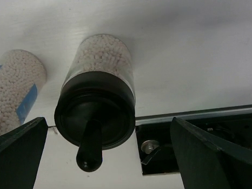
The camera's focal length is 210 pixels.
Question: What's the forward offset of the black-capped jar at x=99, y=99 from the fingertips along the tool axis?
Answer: 1.0 centimeters

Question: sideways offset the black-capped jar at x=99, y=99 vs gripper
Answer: left: 0.6 centimeters

